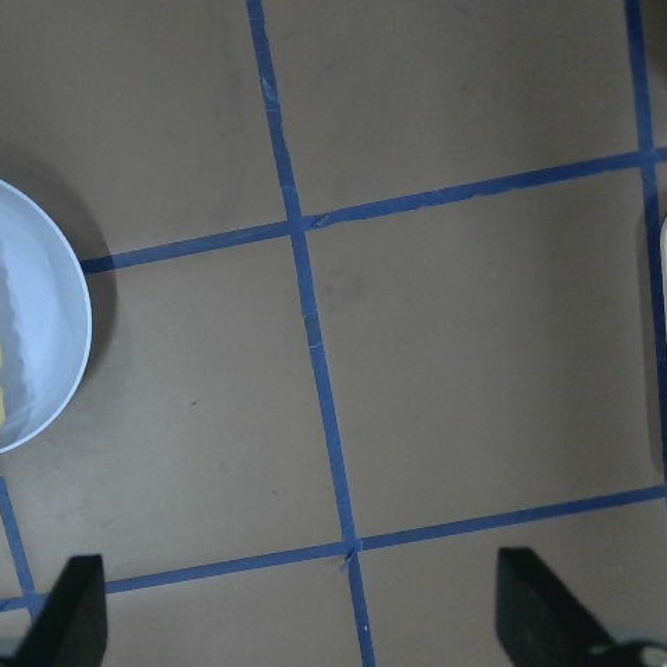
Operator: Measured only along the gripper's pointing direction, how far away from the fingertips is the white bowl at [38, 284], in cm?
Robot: Around 29.6 cm to go.
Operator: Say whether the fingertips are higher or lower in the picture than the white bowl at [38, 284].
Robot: The fingertips are lower in the picture.
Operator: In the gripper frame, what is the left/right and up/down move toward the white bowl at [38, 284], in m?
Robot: Shift 0.159 m to the left and 0.060 m up.
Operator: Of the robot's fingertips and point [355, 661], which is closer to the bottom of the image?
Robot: Point [355, 661] is closer to the bottom edge than the robot's fingertips.
